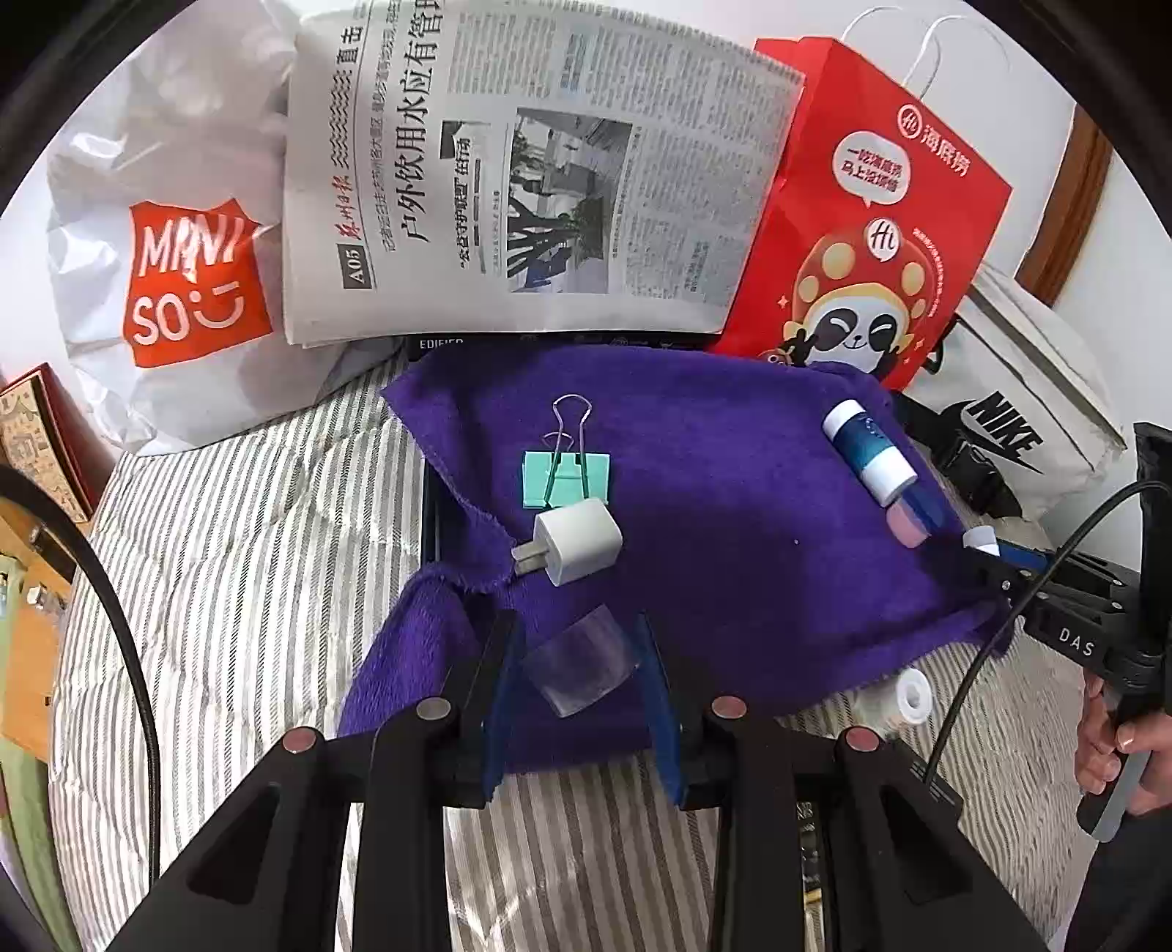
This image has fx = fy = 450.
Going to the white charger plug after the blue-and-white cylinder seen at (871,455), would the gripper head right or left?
left
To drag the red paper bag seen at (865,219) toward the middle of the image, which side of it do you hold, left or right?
left
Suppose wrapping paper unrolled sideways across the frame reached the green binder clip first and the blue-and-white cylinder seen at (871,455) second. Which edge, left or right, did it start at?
left
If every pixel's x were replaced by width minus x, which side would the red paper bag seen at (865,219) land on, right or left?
left
